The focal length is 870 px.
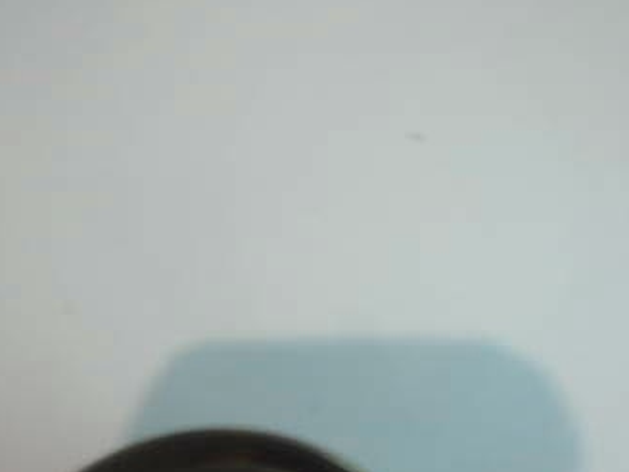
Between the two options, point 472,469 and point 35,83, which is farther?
point 35,83

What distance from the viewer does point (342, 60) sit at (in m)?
0.209

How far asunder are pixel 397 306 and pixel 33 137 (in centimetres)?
9.8

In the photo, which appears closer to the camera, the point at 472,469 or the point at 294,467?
the point at 294,467

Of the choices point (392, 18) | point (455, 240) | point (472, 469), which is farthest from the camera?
point (392, 18)

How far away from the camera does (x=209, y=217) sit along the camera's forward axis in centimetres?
19.4

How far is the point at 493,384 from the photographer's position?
170 millimetres

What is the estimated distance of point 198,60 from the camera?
214 mm

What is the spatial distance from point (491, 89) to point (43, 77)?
0.110m

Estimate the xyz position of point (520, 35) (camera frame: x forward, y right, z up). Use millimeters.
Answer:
(207, 48, 47)

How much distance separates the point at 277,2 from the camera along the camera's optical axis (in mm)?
220

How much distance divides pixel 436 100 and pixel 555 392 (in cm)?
7.2

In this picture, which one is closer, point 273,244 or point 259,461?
point 259,461

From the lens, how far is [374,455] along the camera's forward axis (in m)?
0.166

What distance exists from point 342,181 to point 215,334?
0.146 ft

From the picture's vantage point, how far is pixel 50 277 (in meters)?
0.192

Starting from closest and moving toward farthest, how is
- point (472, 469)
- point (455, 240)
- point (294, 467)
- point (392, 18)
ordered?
point (294, 467) < point (472, 469) < point (455, 240) < point (392, 18)

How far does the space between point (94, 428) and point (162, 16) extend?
106mm

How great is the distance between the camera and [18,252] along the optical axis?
196mm

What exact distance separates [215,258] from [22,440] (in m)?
0.054

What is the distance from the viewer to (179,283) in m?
0.188

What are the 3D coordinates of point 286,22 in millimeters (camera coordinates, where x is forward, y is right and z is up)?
(217, -7, 53)

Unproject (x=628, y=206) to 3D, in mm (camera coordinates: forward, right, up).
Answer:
(184, 66, 6)
